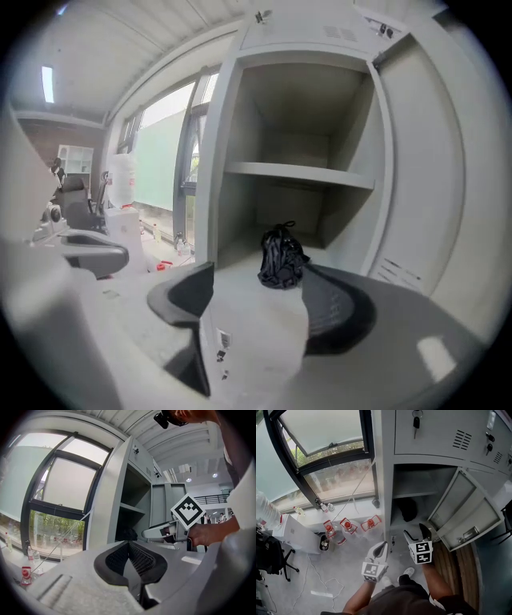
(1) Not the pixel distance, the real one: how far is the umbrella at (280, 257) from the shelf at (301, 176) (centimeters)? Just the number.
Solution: 13.8
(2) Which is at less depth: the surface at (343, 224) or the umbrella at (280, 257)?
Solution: umbrella at (280, 257)
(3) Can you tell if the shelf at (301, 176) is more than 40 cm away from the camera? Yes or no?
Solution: No
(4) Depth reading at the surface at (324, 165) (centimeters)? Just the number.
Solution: 48.5
